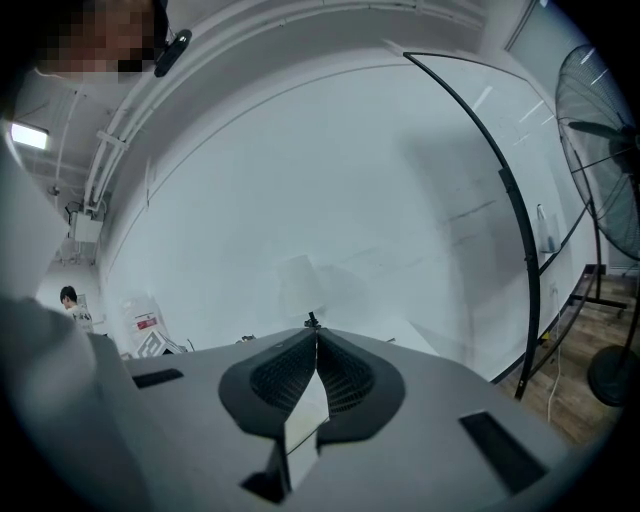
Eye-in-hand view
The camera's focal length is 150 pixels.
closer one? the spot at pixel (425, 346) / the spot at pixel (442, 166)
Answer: The spot at pixel (425, 346)
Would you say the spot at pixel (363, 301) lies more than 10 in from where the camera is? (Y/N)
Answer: Y
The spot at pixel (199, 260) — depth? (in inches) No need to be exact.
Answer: Roughly 29 in
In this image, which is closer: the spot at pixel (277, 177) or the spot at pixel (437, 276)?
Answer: The spot at pixel (437, 276)
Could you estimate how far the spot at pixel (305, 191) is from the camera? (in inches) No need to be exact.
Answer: Roughly 25 in
